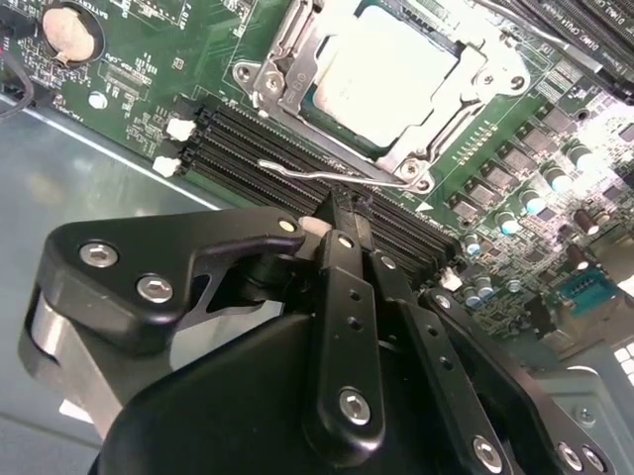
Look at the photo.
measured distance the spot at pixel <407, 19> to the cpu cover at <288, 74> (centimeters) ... 4.8
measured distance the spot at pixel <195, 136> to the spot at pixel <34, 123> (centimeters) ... 7.4
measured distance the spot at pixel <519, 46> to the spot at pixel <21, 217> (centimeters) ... 23.1
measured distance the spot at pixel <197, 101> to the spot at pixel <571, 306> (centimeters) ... 21.4
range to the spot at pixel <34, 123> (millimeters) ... 171
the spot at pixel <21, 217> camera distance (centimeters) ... 18.8
